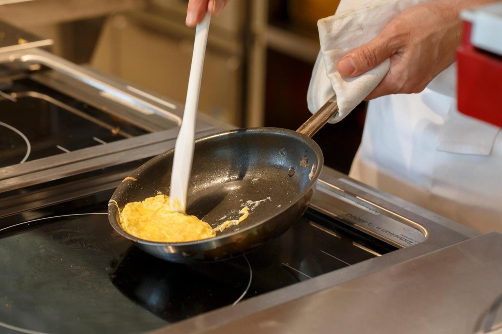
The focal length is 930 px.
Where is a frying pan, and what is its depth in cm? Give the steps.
Location: (234, 186)
Edge pixels: (116, 230), (320, 152)
Span in the image = sqrt((320 - 116)^2 + (230 - 152)^2) = 218 px
Real span ≈ 24.1 cm
Depth = focal length * real span / span in the image = 930 * 24.1 / 218 = 102.8 cm
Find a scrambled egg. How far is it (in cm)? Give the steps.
Location: (168, 221)
Edge pixels: (121, 217), (244, 219)
Span in the image = sqrt((244 - 121)^2 + (219 - 217)^2) = 123 px
Real span ≈ 12.7 cm
Depth = focal length * real span / span in the image = 930 * 12.7 / 123 = 96.0 cm
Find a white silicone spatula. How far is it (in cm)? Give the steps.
Location: (188, 122)
Edge pixels: (175, 210), (206, 13)
Span in the image = sqrt((206 - 175)^2 + (210 - 13)^2) = 199 px
Real span ≈ 21.4 cm
Depth = focal length * real span / span in the image = 930 * 21.4 / 199 = 100.0 cm
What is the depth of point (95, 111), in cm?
129.8
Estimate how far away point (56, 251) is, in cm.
93.4
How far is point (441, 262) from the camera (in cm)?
87.4
